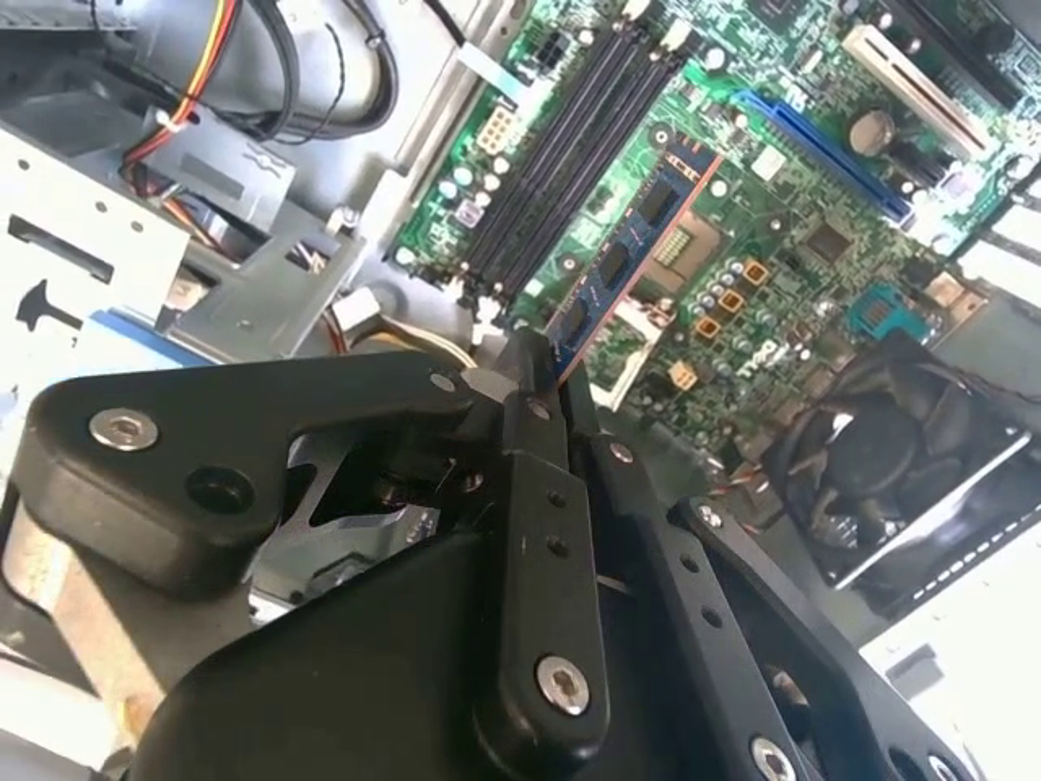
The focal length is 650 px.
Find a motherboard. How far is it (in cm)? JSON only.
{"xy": [872, 129], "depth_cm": 29.6}
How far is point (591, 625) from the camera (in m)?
0.07
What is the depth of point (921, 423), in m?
0.26
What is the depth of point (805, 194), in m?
0.32
